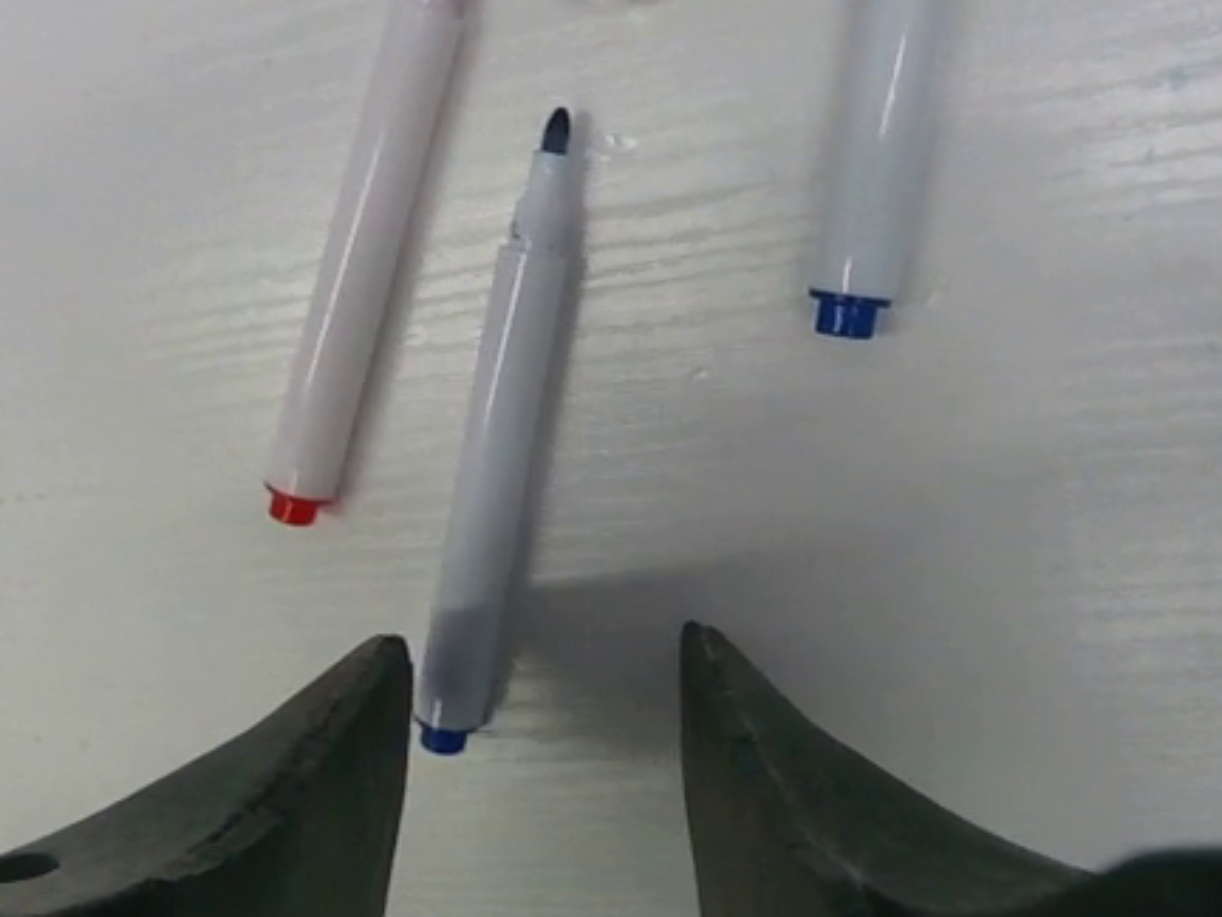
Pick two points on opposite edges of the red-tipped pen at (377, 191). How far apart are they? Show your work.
Physical size ~ 1.1 cm
Edges: (344, 182), (417, 202)
Apparent size = sqrt((417 - 344)**2 + (202 - 182)**2) = 76 px
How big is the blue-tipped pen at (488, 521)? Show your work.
Physical size ~ 9.0 cm
Edges: (448, 752), (562, 109)
Apparent size = sqrt((562 - 448)**2 + (752 - 109)**2) = 653 px
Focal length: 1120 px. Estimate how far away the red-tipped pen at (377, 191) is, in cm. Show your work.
Depth = focal length * physical size / apparent size = 1120 * 1.1 / 76 = 16.2 cm
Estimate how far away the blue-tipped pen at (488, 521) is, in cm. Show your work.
Depth = focal length * physical size / apparent size = 1120 * 9.0 / 653 = 15.4 cm
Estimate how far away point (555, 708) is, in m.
0.159
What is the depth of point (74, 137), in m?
0.162
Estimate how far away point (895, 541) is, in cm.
14.0
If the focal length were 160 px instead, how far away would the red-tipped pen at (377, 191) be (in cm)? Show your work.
Depth = focal length * physical size / apparent size = 160 * 1.1 / 76 = 2.3 cm
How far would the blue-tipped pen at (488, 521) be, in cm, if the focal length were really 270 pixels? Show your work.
Depth = focal length * physical size / apparent size = 270 * 9.0 / 653 = 3.7 cm
